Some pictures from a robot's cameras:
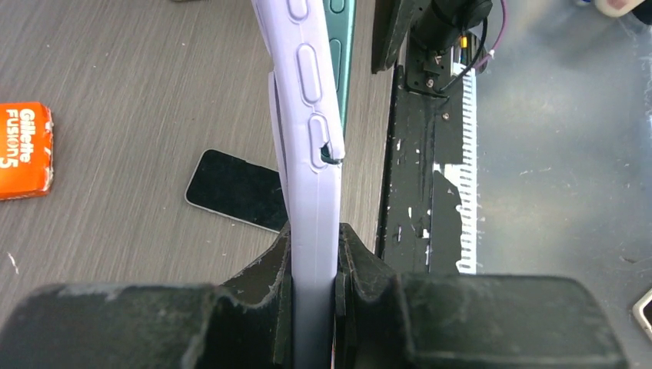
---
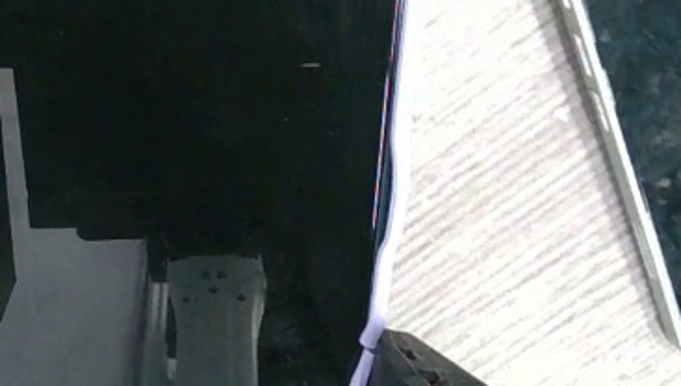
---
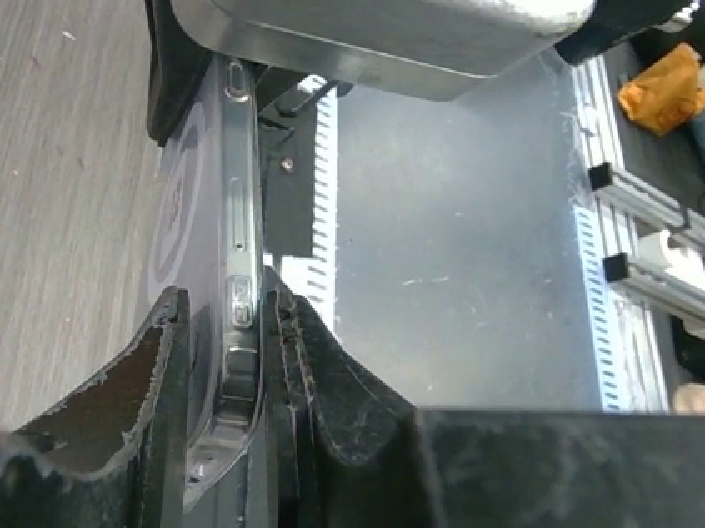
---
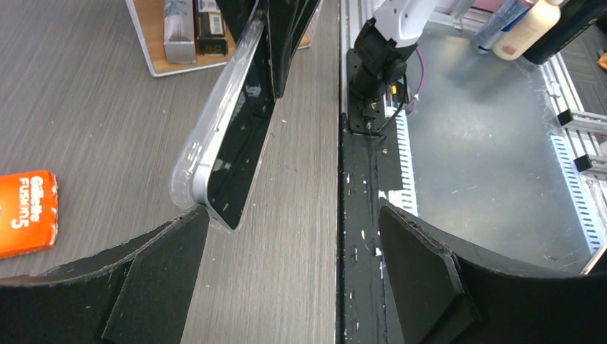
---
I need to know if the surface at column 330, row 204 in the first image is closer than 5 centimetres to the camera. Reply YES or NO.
NO

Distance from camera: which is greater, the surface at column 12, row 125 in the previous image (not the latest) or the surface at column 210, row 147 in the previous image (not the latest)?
surface at column 12, row 125 in the previous image (not the latest)

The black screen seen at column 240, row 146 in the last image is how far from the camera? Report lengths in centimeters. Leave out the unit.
17.6

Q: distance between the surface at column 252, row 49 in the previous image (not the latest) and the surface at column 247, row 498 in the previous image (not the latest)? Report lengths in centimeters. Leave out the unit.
40.3

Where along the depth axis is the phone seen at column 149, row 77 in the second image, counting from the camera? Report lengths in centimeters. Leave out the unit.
10.6

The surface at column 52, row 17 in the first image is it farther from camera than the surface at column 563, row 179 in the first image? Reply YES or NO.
NO

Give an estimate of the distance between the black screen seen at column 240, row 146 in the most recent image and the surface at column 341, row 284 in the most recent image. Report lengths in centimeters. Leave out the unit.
33.4

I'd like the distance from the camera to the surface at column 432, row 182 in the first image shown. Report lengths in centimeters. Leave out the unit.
45.0

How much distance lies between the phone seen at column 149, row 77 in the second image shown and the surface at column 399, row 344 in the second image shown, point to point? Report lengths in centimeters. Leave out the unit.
6.1

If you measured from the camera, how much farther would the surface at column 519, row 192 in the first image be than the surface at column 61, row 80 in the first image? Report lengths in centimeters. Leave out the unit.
8.5

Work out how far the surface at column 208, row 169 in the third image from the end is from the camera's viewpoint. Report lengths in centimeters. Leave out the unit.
11.5

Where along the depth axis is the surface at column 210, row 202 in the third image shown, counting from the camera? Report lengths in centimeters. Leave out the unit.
15.3

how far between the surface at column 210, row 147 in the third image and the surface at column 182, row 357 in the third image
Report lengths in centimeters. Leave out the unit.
7.5

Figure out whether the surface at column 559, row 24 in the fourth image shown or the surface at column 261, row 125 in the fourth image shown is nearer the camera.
surface at column 261, row 125 in the fourth image shown

